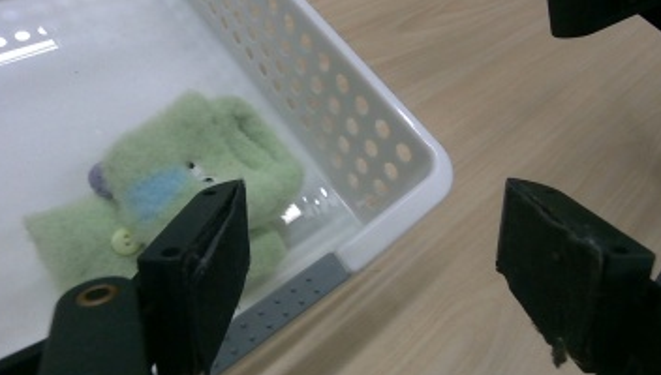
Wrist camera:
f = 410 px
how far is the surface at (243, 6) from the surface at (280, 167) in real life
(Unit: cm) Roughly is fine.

11 centimeters

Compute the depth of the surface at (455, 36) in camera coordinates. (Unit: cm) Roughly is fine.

33 centimeters

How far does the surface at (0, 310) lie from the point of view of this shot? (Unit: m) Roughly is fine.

0.18 meters

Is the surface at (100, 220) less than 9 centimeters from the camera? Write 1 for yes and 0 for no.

0

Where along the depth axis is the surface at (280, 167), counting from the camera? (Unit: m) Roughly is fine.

0.19 meters

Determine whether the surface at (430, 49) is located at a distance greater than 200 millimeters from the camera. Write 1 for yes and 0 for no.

1

